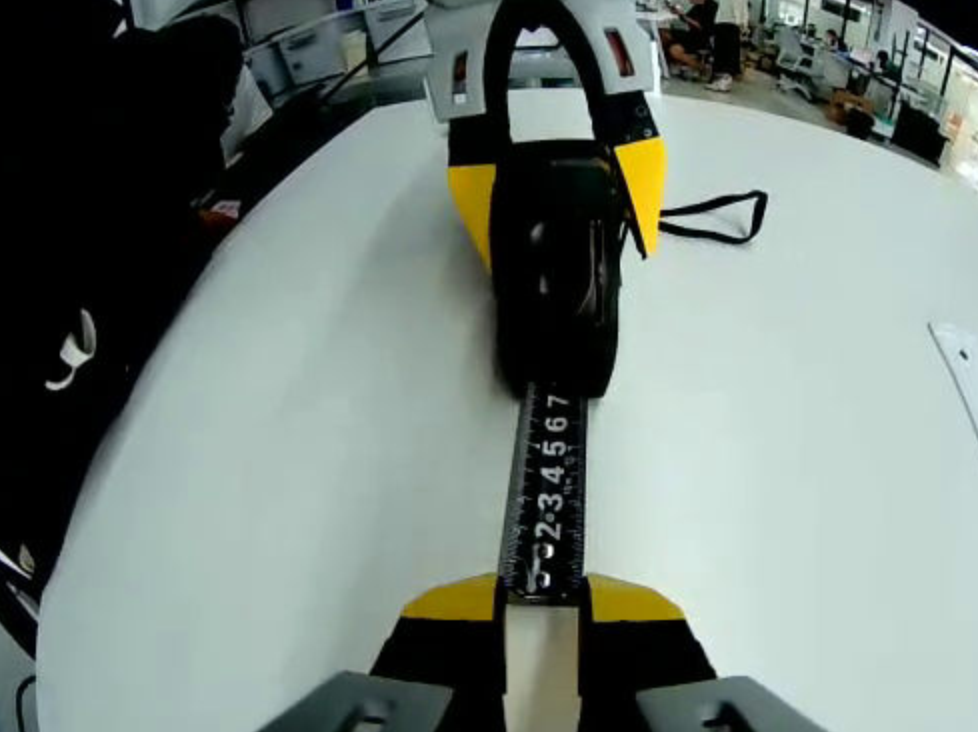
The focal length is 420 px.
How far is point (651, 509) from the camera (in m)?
0.14
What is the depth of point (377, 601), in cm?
12.2
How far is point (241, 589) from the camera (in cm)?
11.9
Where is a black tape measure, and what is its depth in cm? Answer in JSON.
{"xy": [543, 553], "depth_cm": 12.2}
